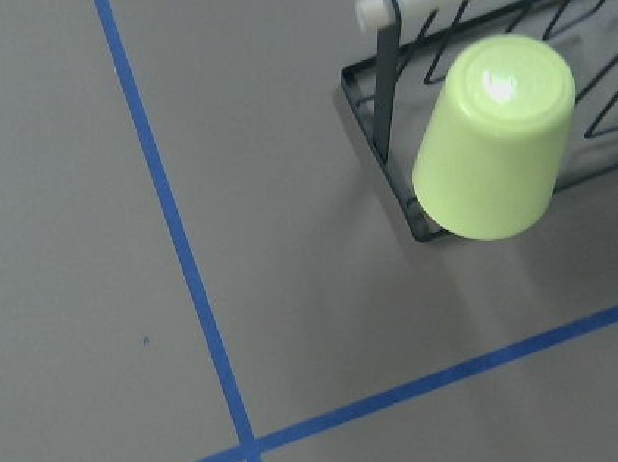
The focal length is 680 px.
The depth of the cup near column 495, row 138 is 30.0 centimeters.
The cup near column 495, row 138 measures 6.2 centimeters across.
